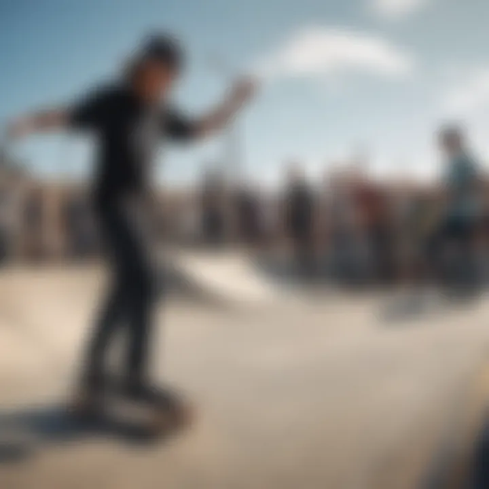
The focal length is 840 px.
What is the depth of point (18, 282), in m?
4.997
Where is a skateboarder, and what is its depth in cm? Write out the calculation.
Location: (128, 197)
Edges: (95, 409), (147, 40)
Size in pixels = sqrt((147 - 95)^2 + (409 - 40)^2) = 373 px
Physical size ≈ 175.8 cm
Depth = focal length * physical size / size in pixels = 840 * 175.8 / 373 = 395.9 cm
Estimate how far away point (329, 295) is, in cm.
478.3
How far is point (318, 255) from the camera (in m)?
4.963
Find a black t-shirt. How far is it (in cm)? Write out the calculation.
Location: (126, 138)
Edges: (122, 86), (130, 193)
Size in pixels = sqrt((130 - 122)^2 + (193 - 86)^2) = 107 px
Physical size ≈ 50.9 cm
Depth = focal length * physical size / size in pixels = 840 * 50.9 / 107 = 399.6 cm
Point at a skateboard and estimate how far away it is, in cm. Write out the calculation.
Location: (134, 413)
Edges: (67, 410), (193, 415)
Size in pixels = sqrt((193 - 67)^2 + (415 - 410)^2) = 126 px
Physical size ≈ 58.6 cm
Depth = focal length * physical size / size in pixels = 840 * 58.6 / 126 = 390.7 cm
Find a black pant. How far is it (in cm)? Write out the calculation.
Location: (123, 297)
Edges: (125, 210), (125, 378)
Size in pixels = 378 - 210 = 168 px
Physical size ≈ 78.5 cm
Depth = focal length * physical size / size in pixels = 840 * 78.5 / 168 = 392.5 cm
